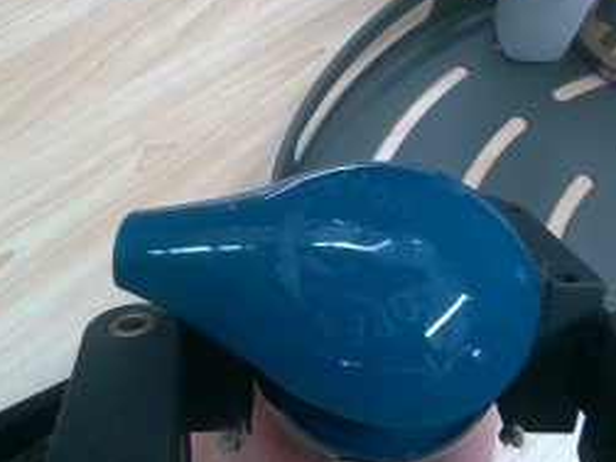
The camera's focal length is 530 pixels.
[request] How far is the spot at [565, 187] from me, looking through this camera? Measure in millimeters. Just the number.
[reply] 235
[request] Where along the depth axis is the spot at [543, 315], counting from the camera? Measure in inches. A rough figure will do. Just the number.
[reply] 3
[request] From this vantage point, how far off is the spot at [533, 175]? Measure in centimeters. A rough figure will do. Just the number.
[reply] 24
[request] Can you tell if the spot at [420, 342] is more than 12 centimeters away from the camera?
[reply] Nope.
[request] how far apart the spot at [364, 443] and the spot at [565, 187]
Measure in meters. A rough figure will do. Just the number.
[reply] 0.20
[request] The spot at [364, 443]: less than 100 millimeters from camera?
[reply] Yep.
